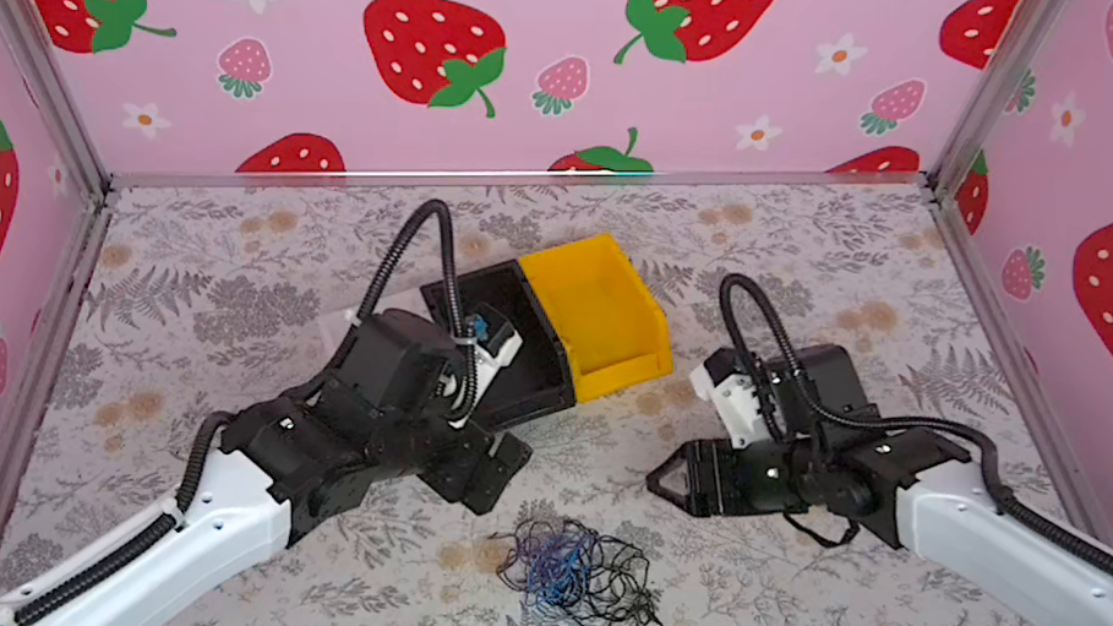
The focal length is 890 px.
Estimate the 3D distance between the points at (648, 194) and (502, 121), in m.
0.23
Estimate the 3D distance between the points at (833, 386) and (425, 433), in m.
0.32
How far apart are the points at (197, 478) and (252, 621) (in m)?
0.41
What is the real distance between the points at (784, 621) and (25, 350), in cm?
91.9
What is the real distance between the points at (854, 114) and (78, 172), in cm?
105.5
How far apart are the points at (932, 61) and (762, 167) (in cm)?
24.8
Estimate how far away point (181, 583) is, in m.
0.49
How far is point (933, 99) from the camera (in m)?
1.18
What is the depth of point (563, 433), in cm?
98.6
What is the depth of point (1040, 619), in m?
0.52
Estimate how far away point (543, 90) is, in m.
1.17
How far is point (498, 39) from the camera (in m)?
1.11
